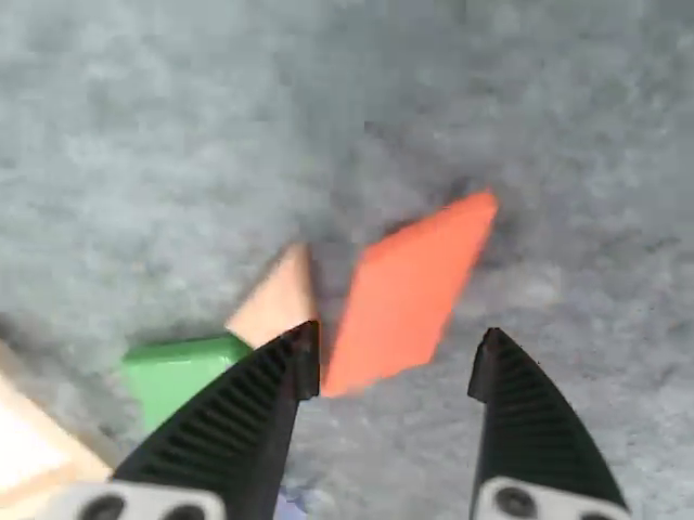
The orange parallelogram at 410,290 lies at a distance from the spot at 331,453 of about 83 millimetres.
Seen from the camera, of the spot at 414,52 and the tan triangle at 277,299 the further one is the tan triangle at 277,299.
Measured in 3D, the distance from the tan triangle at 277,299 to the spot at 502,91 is 76 millimetres.
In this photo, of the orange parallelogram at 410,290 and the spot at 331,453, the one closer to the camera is the orange parallelogram at 410,290.
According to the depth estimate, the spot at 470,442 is 169 millimetres from the camera.
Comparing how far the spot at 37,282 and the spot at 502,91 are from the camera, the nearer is the spot at 502,91.
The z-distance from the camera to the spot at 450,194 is 124 millimetres.
